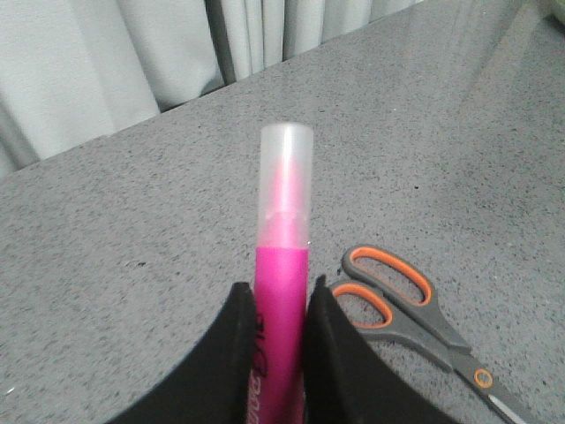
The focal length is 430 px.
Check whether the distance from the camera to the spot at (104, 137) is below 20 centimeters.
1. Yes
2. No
2.
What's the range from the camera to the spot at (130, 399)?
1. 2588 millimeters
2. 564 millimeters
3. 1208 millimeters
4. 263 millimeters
4.
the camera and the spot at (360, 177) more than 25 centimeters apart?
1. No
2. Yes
2.
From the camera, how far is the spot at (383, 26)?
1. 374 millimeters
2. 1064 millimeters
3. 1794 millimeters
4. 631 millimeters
4.
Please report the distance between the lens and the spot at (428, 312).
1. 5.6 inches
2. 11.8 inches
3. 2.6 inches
2.
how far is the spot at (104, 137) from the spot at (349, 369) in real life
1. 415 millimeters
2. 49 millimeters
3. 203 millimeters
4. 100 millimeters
1.
